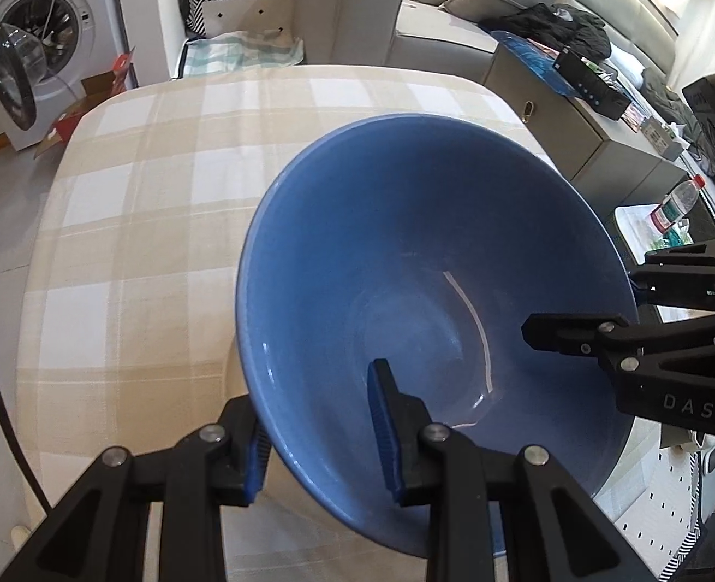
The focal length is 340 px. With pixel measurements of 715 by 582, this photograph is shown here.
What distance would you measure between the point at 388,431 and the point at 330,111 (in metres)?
0.395

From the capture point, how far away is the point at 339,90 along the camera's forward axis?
404 millimetres

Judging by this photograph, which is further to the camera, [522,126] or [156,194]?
[522,126]

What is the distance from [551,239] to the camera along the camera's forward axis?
156 mm

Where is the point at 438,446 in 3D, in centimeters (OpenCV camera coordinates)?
(2.1, 3.9, 7.7)

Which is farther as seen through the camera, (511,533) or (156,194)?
(156,194)

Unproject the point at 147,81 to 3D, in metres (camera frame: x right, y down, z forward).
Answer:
(-0.732, -0.754, 0.845)

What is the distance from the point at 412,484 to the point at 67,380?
0.900 feet

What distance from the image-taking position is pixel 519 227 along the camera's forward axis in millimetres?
163

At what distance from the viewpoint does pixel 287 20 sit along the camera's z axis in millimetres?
1206

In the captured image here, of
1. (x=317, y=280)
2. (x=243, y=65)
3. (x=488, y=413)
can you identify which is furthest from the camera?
(x=243, y=65)

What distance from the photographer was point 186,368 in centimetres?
22.2

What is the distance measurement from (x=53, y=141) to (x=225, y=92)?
31.87 inches

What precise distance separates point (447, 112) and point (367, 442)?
0.460 m

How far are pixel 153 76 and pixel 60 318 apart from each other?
3.632 ft

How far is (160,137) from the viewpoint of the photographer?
1.024 ft

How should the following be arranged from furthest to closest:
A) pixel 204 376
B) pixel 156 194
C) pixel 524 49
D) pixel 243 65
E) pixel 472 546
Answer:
1. pixel 243 65
2. pixel 524 49
3. pixel 156 194
4. pixel 204 376
5. pixel 472 546

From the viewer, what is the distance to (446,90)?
46.3cm

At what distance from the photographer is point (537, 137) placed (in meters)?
0.680

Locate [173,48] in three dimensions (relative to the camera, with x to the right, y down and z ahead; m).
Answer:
(-0.672, -0.919, 0.874)

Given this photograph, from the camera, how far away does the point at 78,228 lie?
245mm

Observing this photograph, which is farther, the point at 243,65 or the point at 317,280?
the point at 243,65

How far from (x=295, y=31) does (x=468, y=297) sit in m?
1.558
